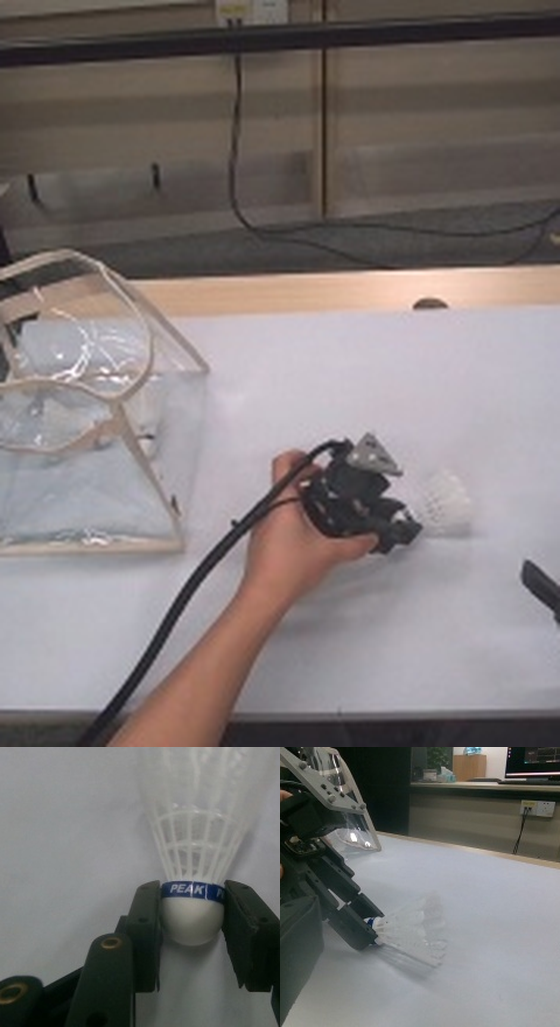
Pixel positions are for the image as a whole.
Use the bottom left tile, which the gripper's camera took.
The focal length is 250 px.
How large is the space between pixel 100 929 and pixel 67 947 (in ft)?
0.048

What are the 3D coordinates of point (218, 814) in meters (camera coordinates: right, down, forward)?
(0.028, -0.026, 0.087)

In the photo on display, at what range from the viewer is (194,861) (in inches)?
3.36

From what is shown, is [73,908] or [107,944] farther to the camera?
[73,908]

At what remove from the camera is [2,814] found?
0.133m

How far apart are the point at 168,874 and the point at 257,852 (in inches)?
2.74

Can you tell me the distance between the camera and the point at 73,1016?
48 millimetres

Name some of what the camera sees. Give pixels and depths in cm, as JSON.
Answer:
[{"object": "shuttlecock", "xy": [191, 916], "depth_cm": 8.1}]

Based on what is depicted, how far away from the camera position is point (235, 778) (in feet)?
0.284

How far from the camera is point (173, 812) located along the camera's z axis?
0.089 m

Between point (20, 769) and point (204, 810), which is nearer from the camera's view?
point (204, 810)

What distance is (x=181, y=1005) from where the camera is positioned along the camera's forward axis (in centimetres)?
9.7

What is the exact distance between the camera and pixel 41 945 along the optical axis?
0.343 feet

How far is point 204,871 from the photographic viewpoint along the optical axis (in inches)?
3.34

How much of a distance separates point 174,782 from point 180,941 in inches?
2.20

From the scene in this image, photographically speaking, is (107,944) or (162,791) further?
(162,791)

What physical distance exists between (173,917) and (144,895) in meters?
0.012

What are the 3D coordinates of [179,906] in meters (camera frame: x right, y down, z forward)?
(0.013, 0.006, 0.082)
